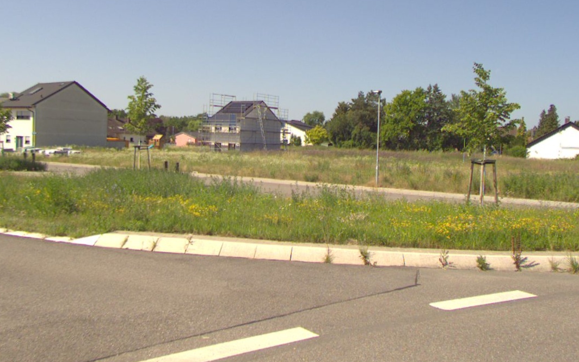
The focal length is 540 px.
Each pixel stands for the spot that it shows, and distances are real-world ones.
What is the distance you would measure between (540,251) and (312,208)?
3.56 metres

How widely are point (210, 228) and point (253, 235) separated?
29.9 inches

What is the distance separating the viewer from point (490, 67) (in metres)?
15.5

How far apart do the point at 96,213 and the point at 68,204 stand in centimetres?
146

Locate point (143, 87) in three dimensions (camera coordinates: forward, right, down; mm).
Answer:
(23855, -6578, -4053)

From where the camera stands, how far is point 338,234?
26.5 feet

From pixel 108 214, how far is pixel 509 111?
11153 mm

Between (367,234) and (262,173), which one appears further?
(262,173)

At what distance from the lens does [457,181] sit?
27515mm

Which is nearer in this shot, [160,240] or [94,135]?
[160,240]

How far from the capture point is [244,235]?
8.18m

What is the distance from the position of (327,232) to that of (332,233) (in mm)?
196

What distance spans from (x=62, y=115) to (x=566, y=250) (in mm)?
64147

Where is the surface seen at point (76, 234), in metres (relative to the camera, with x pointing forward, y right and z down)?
(8.50, -3.41, 0.83)

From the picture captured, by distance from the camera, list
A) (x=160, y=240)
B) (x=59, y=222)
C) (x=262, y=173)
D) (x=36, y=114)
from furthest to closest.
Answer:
(x=36, y=114) > (x=262, y=173) > (x=59, y=222) > (x=160, y=240)

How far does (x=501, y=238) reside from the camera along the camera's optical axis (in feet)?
27.0

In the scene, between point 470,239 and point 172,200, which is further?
point 172,200

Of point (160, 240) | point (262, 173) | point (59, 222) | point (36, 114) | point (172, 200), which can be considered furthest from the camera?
point (36, 114)

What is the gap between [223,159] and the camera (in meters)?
45.5

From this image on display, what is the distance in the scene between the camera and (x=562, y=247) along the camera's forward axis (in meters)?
8.21

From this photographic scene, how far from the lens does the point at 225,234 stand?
830 cm

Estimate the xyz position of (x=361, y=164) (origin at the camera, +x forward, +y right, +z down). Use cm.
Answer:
(3361, 440, -97)

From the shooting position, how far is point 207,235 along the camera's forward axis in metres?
8.04
